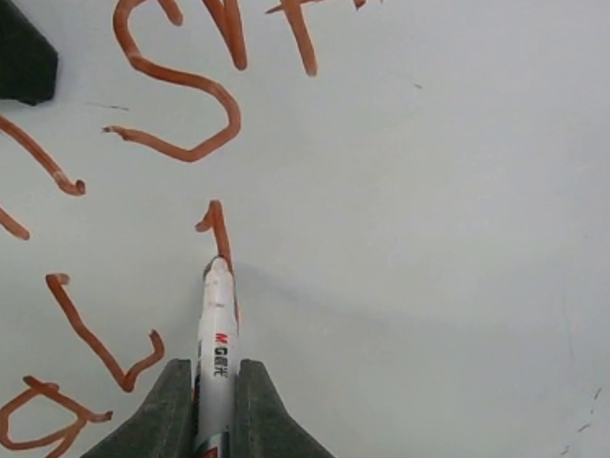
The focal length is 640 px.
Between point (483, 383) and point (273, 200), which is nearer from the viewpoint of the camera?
point (273, 200)

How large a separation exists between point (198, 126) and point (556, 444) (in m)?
0.18

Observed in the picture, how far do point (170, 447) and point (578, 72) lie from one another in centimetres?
14.6

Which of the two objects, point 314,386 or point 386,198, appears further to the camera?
point 314,386

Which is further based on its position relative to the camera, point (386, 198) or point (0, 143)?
point (386, 198)

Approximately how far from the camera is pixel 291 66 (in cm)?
15.7

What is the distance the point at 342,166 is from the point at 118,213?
59mm

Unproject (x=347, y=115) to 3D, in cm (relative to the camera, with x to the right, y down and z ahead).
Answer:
(1.0, -2.8, 16.6)

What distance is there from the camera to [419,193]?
0.18 m

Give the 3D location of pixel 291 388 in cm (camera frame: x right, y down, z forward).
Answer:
(-0.4, 5.0, 19.8)

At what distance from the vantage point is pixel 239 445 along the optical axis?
9.0 centimetres

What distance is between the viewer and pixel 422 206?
18.2 centimetres

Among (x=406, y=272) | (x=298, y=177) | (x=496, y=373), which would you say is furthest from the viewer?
(x=496, y=373)

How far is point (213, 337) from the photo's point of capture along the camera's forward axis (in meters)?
0.15

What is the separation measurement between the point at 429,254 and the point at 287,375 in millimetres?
56

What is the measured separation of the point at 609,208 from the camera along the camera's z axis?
200mm

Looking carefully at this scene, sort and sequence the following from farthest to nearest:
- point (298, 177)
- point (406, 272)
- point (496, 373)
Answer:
point (496, 373), point (406, 272), point (298, 177)

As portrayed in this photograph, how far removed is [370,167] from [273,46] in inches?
1.60

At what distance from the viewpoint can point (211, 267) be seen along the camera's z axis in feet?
0.56

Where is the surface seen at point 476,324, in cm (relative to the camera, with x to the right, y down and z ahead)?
(5.4, 3.0, 20.6)

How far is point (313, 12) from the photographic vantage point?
15.4 centimetres

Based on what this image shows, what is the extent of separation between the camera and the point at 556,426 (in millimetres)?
237

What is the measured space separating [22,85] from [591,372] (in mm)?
202
